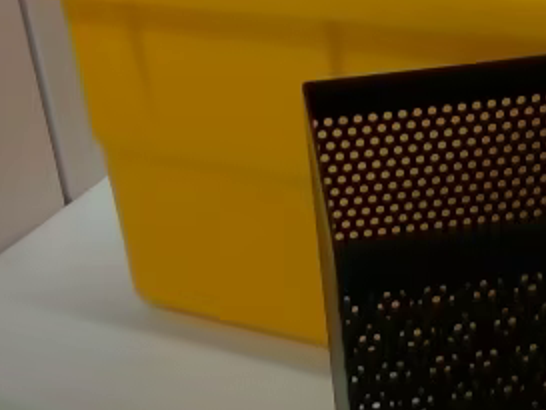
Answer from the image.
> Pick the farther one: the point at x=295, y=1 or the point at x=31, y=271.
point at x=31, y=271
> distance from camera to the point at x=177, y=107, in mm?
332
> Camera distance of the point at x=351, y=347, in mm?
205
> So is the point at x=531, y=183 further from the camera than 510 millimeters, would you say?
no
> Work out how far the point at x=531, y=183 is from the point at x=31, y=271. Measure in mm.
208
